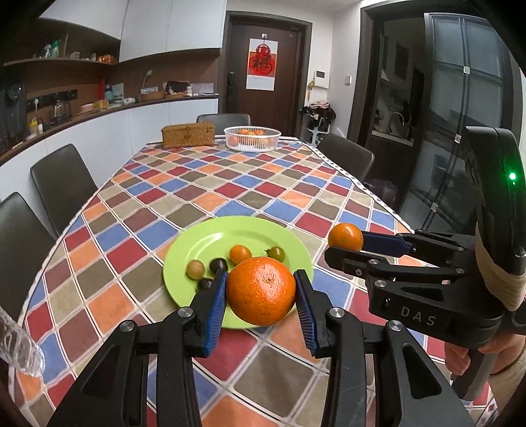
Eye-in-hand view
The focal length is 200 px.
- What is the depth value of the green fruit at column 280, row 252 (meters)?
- 0.30 meters
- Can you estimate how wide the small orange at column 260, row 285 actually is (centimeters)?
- 4 centimeters
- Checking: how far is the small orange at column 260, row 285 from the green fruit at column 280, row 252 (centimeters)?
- 21 centimeters
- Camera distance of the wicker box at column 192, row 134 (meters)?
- 0.83 meters
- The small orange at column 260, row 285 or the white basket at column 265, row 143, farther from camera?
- The white basket
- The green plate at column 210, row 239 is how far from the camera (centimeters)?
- 34 centimeters
